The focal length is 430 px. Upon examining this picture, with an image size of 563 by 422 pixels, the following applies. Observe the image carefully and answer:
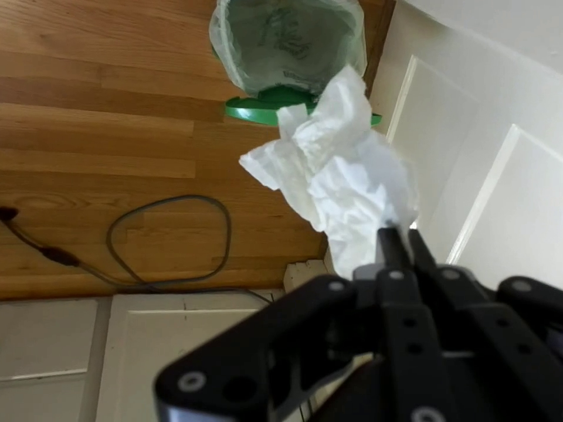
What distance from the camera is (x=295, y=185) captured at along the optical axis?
200 millimetres

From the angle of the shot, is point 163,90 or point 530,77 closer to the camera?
point 530,77

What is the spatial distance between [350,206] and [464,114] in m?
0.700

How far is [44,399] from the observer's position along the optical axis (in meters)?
1.088

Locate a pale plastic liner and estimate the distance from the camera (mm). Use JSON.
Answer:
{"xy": [304, 37], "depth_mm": 981}

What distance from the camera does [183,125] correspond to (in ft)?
3.602

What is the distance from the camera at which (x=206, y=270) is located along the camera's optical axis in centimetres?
141.6

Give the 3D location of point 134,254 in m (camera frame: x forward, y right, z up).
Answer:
(1.315, -0.433, -0.129)

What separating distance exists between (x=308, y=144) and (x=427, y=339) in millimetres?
118

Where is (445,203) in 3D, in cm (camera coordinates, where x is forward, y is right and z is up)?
(84.9, 33.3, 1.5)

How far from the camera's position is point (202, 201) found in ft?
4.097

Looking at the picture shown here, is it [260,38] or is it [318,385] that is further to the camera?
[260,38]

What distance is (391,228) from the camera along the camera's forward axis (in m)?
0.159

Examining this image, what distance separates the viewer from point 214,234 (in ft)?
4.369

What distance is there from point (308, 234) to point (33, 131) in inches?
31.73

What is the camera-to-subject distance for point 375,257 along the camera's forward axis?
15.8 cm

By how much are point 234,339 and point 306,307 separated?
0.021 metres

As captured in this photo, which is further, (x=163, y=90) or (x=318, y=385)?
(x=163, y=90)

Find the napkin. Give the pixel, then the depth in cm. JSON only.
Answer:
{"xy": [345, 170], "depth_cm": 17.3}
